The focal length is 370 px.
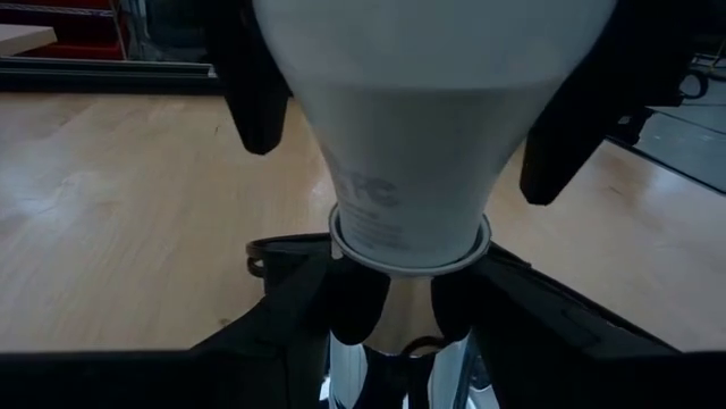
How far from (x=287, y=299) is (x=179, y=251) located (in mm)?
152

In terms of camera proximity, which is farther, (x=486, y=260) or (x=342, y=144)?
(x=486, y=260)

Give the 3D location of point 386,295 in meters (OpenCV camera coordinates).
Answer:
(0.005, 0.020, 0.085)

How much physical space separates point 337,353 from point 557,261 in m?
0.18

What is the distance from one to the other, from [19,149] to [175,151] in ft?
0.35

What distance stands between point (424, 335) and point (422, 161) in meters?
0.05

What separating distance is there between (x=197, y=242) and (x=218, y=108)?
0.770 ft

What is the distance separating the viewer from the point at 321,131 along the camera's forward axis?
69 millimetres

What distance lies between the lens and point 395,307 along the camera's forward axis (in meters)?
0.09

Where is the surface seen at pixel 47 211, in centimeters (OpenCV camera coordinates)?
(-18.8, 0.3, 21.4)

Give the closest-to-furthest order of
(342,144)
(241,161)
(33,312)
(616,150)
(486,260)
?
(342,144) → (486,260) → (33,312) → (241,161) → (616,150)

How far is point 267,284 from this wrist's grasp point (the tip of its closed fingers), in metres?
0.09

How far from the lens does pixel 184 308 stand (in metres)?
0.17

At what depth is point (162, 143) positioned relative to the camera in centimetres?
30.8

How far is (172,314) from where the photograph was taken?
0.551ft

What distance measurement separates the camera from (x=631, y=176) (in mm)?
350

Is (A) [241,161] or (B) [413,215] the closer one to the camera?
(B) [413,215]

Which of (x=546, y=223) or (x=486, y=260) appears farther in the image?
(x=546, y=223)

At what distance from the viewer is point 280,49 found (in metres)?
0.06

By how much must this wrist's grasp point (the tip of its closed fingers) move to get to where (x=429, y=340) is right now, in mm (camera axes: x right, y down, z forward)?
(6, 14, -18)

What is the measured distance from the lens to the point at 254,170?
0.28 metres

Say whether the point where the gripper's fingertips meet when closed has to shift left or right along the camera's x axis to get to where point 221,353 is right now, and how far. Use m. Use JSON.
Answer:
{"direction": "left", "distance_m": 0.026}

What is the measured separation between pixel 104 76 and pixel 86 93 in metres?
0.03

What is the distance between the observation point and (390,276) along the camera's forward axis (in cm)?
8.2

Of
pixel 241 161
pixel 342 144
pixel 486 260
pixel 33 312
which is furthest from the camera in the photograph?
pixel 241 161

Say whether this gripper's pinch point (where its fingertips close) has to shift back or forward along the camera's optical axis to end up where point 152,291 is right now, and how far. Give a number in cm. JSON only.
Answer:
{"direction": "forward", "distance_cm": 6.7}

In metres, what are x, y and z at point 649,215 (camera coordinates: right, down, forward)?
(0.223, 0.006, 0.286)
